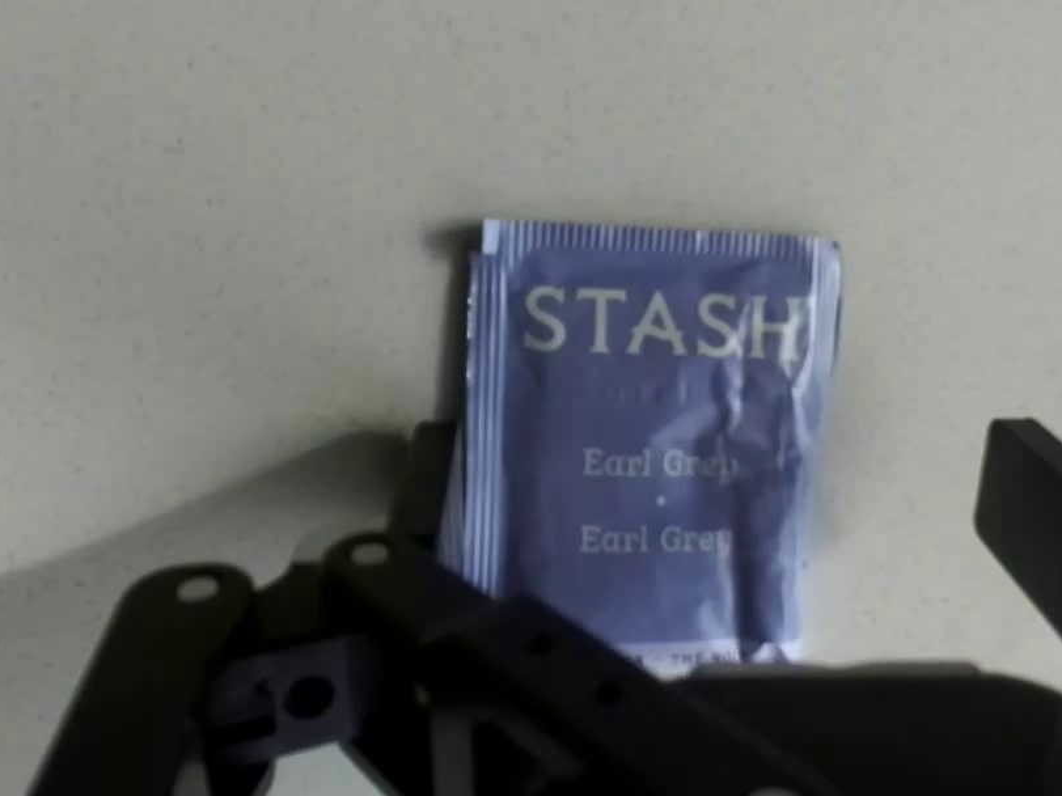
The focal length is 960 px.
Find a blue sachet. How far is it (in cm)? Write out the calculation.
Position in the image: (654, 333)
Endpoints: (465, 422), (816, 462)
Size in the image = √((816 − 465)² + (462 − 422)²) = 353 px
Physical size ≈ 6.0 cm
Depth = focal length × physical size ÷ size in the image = 960 × 6.0 ÷ 353 = 16.3 cm
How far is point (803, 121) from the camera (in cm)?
16.7
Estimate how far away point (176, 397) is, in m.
0.154
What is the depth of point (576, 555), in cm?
15.6
